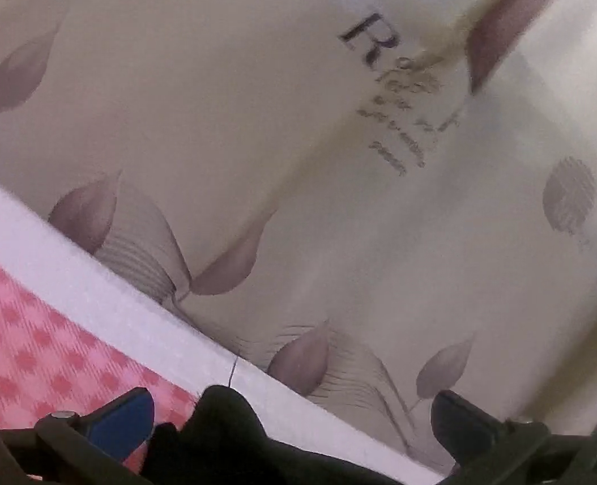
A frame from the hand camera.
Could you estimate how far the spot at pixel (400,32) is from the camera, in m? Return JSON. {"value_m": 0.302}
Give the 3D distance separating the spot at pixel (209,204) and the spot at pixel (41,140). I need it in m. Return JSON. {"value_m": 0.155}
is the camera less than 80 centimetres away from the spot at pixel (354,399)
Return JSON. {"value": true}
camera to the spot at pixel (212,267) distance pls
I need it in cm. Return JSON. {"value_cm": 33.9}
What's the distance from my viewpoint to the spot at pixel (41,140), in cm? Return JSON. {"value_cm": 29.1}
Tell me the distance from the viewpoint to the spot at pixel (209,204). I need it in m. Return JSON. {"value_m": 0.325}
